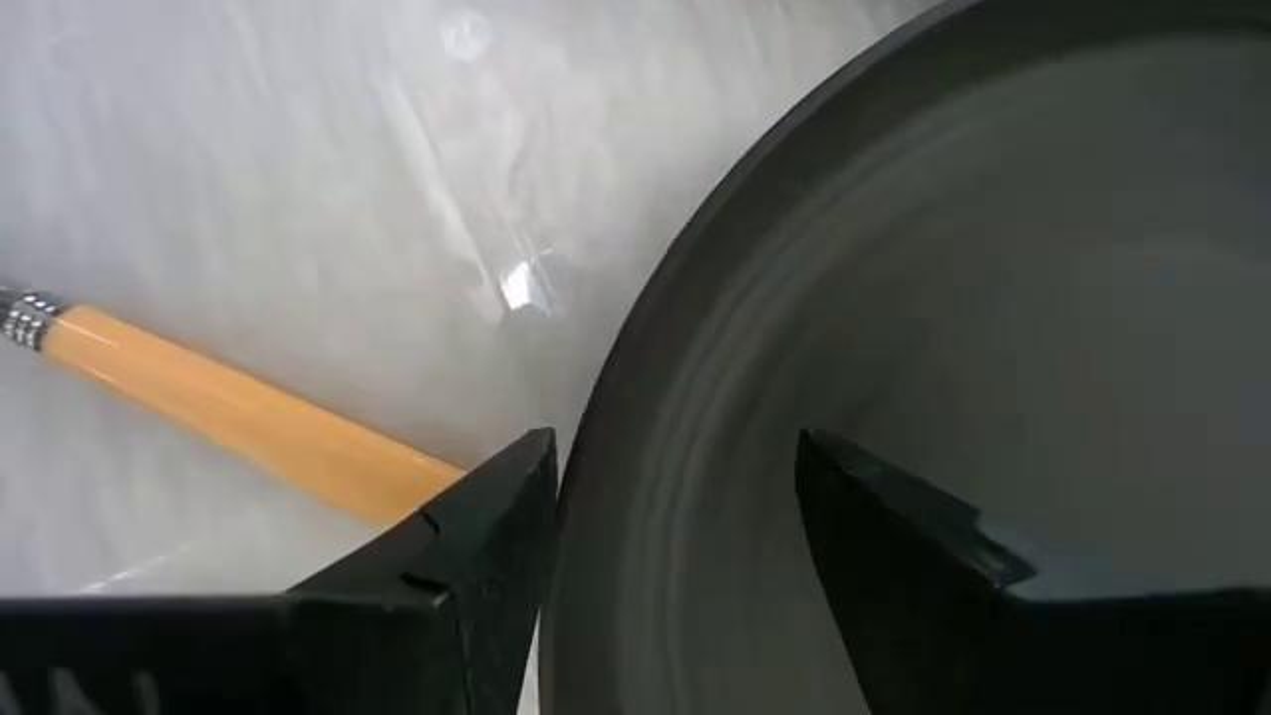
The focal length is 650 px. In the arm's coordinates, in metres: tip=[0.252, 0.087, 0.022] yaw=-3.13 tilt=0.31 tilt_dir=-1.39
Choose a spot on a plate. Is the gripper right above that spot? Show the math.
Plate: pixel (954, 338)
Going straight down, the gripper lands at: (687, 434)
Error right in the image ≈ 0.058 m
Error up in the image ≈ 0.019 m
Image right, in the arm's axes = (cos(yaw), sin(yaw)) = (cos(-3.13), sin(-3.13)) = (-1.000, -0.012)
Image up, in the arm's axes = (-sin(yaw), cos(yaw)) = (0.012, -1.000)
Move = error right × image right + error up × image up = 0.058 × (-1.000, -0.012) + 0.019 × (0.012, -1.000) = (-0.058, -0.020) m
Target = tip + move = (0.252, 0.087) + (-0.058, -0.020) = (0.194, 0.067) m
Distance to move = √((-0.058)² + (-0.020)²) = 0.061 m
Lined up (within 0.02 m)? 0.061 ≥ 0.02, so no
